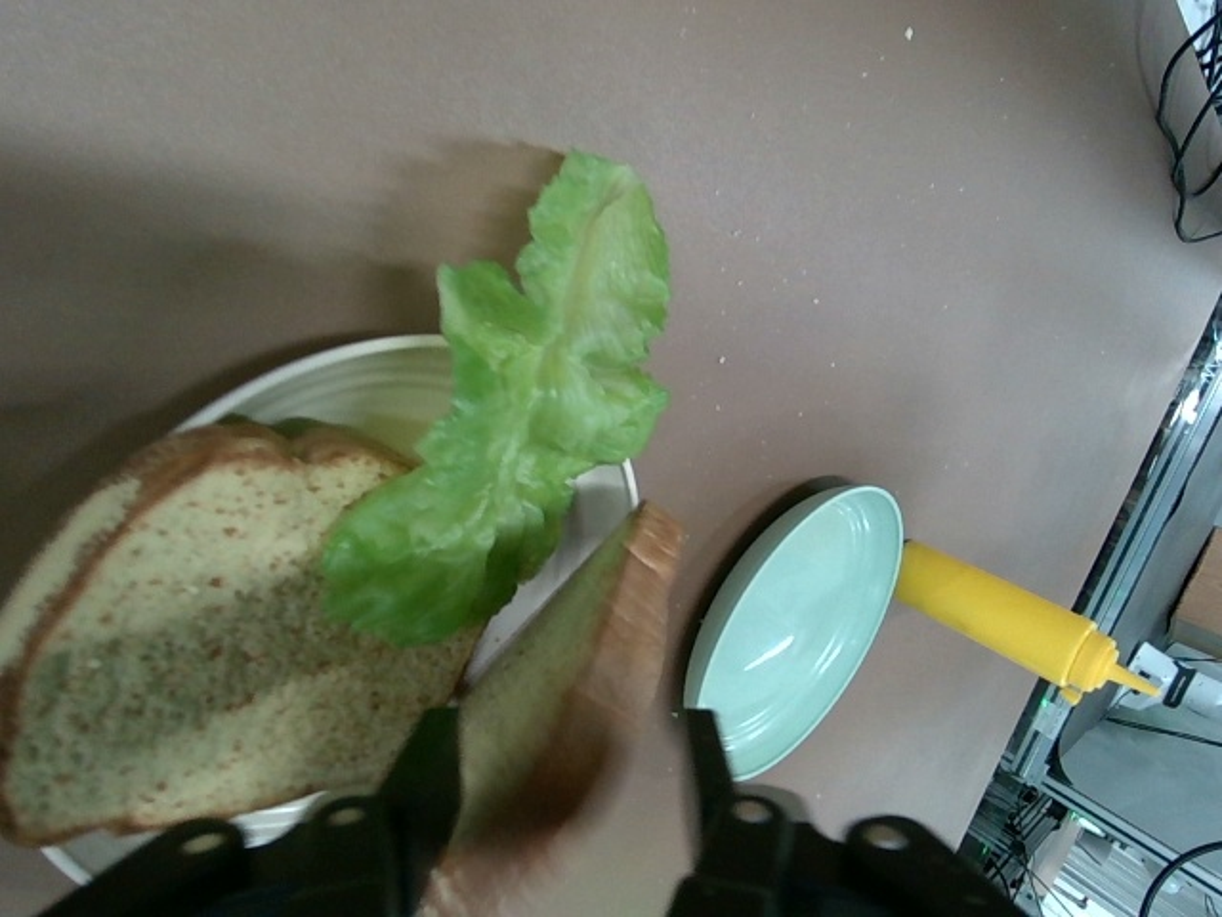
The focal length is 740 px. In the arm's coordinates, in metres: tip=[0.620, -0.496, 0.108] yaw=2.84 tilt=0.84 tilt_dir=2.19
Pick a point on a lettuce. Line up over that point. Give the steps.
Lettuce: at (426, 558)
Where the gripper would land: (515, 691)
Gap right in the image ≈ 0.007 m, after correcting for the viewing angle (in raw pixels, the point is left of the landing spot)
Gap up in the image ≈ 0.004 m
Image right, in the arm's axes = (cos(yaw), sin(yaw)) = (cos(2.84), sin(2.84)) = (-0.955, 0.297)
Image up, in the arm's axes = (-sin(yaw), cos(yaw)) = (-0.297, -0.955)
Move = gap right × image right + gap up × image up = 0.007 × (-0.955, 0.297) + 0.004 × (-0.297, -0.955) = (-0.008, -0.002) m
Goal = tip + move = (0.620, -0.496) + (-0.008, -0.002) = (0.612, -0.498) m
Length of the move = √((-0.008)² + (-0.002)²) = 0.008 m
Lined up already (within 0.02 m)? 0.008 < 0.02, so yes
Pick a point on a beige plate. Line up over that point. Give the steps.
Beige plate: at (384, 386)
Where the gripper would land: (515, 691)
Gap right in the image ≈ 0.016 m, after correcting for the viewing angle (in raw pixels, the point is left of the landing spot)
Gap up in the image ≈ 0.048 m
Image right, in the arm's axes = (cos(yaw), sin(yaw)) = (cos(2.84), sin(2.84)) = (-0.955, 0.297)
Image up, in the arm's axes = (-sin(yaw), cos(yaw)) = (-0.297, -0.955)
Move = gap right × image right + gap up × image up = 0.016 × (-0.955, 0.297) + 0.048 × (-0.297, -0.955) = (-0.030, -0.041) m
Goal = tip + move = (0.620, -0.496) + (-0.030, -0.041) = (0.590, -0.537) m
Length of the move = √((-0.030)² + (-0.041)²) = 0.051 m
Lined up already (within 0.02 m)? 0.051 ≥ 0.02, so no
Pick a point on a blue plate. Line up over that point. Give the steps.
Blue plate: at (799, 606)
Where the gripper would land: (515, 691)
Gap right in the image ≈ 0.262 m
Gap up in the image ≈ -0.193 m, after correcting for the viewing angle (in raw pixels, the point is above the landing spot)
Image right, in the arm's axes = (cos(yaw), sin(yaw)) = (cos(2.84), sin(2.84)) = (-0.955, 0.297)
Image up, in the arm's axes = (-sin(yaw), cos(yaw)) = (-0.297, -0.955)
Move = gap right × image right + gap up × image up = 0.262 × (-0.955, 0.297) + (-0.193) × (-0.297, -0.955) = (-0.193, 0.262) m
Goal = tip + move = (0.620, -0.496) + (-0.193, 0.262) = (0.427, -0.234) m
Length of the move = √((-0.193)² + 0.262²) = 0.325 m
Lined up already (within 0.02 m)? 0.325 ≥ 0.02, so no
